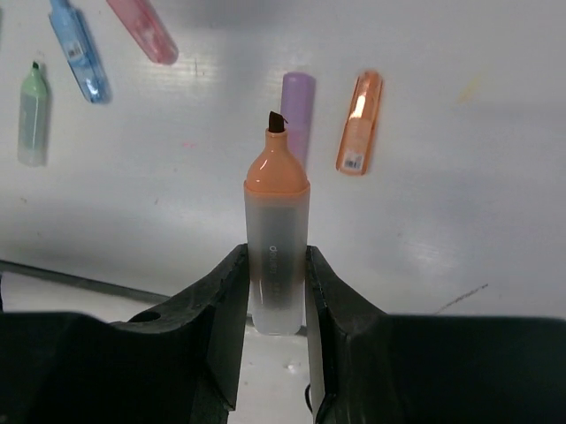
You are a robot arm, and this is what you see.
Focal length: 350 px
How far is the pink marker at (138, 17) from where the picture was taken? No need to be exact. Answer in a sentence.
The camera is 0.30 metres from the pink marker at (138, 17).
Estimate the actual length of the mint marker at (32, 146). No need to be exact. Tell me briefly.
Around 0.10 metres, longest side.
